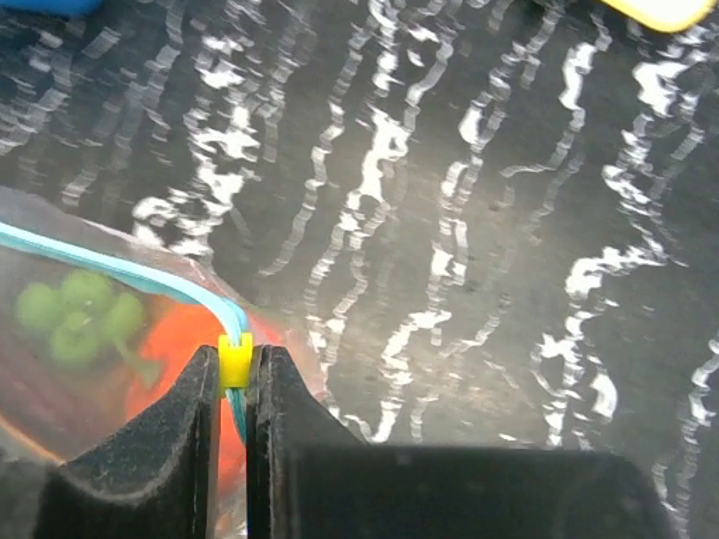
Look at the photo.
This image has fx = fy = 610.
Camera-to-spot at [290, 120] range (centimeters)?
around 42.8 centimeters
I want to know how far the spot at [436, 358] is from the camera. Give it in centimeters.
around 39.3 centimeters
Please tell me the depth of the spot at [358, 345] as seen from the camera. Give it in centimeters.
around 39.2 centimeters
